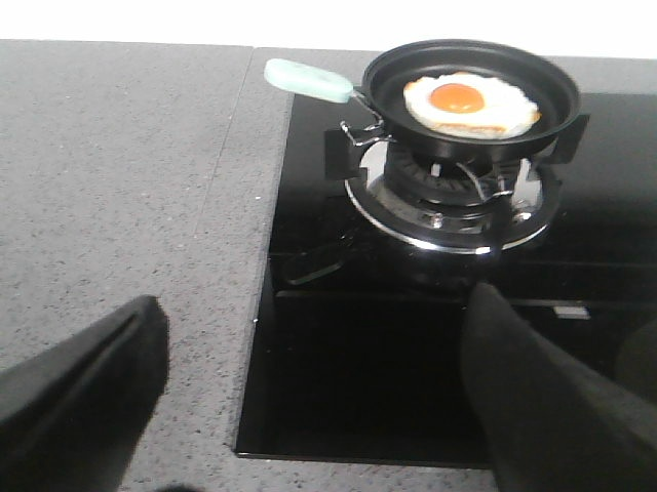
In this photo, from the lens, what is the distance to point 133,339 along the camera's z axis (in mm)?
91

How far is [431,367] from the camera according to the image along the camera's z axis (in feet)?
1.022

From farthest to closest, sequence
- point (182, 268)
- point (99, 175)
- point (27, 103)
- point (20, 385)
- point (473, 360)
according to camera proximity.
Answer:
point (27, 103), point (99, 175), point (182, 268), point (473, 360), point (20, 385)

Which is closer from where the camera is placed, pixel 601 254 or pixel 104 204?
pixel 601 254

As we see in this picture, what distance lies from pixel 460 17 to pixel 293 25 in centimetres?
20.7

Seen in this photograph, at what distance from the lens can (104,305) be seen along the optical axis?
348 mm

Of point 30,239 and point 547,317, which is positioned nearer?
point 547,317

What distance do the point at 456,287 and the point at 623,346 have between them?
10.8 cm

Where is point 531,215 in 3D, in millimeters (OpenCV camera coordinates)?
(159, -6, 398)

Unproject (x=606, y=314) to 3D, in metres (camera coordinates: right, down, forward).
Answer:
(0.186, 0.061, 0.342)

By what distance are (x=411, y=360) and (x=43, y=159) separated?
14.93 inches

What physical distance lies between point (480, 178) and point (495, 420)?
0.286 meters

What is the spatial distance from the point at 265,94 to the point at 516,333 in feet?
1.668

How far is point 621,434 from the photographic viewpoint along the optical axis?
0.221ft

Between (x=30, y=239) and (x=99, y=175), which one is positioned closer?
(x=30, y=239)

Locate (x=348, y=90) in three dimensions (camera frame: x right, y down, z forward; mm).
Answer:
(14, -95, 361)

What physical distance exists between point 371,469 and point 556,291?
7.17 inches

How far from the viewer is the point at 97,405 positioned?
0.262ft

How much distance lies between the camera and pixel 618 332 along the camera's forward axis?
331mm

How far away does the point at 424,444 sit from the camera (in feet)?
0.911

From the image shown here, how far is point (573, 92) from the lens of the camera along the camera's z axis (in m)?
0.388

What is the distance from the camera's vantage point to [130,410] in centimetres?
9.0

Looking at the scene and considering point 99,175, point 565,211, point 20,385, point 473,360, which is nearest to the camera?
point 20,385
